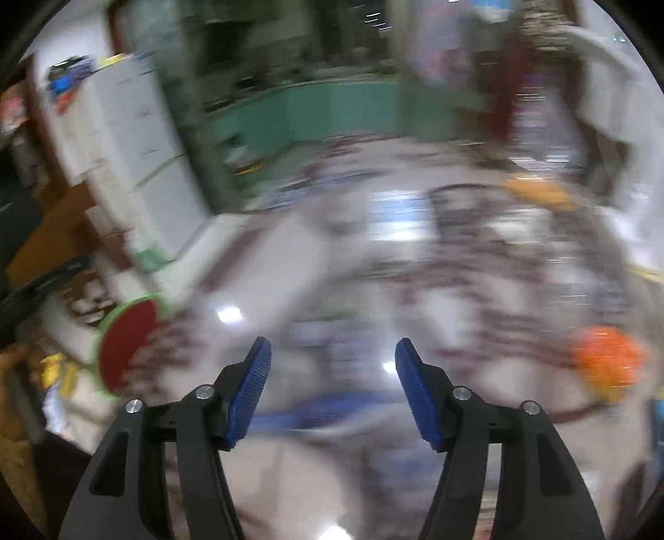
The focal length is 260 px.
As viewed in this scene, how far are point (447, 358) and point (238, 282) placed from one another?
256 mm

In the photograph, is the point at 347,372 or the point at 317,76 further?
the point at 317,76

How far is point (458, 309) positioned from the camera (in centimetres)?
24.9

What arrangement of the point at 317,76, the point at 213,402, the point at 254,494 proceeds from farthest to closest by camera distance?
the point at 317,76
the point at 254,494
the point at 213,402

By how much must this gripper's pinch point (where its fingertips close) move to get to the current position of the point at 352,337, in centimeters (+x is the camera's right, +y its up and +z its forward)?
(1.8, -1.9, 11.4)

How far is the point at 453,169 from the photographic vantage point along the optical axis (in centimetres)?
45.5

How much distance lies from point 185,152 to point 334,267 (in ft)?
6.082

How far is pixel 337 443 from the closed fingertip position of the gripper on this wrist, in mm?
112

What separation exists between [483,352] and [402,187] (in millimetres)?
309

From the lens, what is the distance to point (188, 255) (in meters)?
1.572

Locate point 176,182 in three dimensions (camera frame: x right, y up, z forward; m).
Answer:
(-1.052, 0.661, 1.409)

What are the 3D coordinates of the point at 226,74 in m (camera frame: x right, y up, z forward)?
(-1.117, 2.171, 1.884)

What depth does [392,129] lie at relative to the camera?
7.213 feet

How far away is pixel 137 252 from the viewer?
137.6 cm

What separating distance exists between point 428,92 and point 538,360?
1.108 meters

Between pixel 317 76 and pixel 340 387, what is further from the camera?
pixel 317 76

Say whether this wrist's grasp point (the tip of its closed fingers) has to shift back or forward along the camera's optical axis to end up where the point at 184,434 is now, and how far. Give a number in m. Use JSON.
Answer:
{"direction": "back", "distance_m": 0.076}

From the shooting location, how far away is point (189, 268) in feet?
4.879

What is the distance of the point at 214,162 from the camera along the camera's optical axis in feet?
5.002

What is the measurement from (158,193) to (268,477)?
1703 mm

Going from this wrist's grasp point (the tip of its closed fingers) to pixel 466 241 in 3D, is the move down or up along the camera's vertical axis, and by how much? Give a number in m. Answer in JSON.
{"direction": "up", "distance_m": 0.089}

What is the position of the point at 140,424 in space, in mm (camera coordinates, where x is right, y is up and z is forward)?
(-57, -43, 51)

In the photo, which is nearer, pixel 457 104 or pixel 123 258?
pixel 457 104

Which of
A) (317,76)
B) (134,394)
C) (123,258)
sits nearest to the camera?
(134,394)

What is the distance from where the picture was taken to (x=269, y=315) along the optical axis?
10.66 inches

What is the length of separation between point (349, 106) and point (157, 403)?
2.724m

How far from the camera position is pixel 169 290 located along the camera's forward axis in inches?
54.33
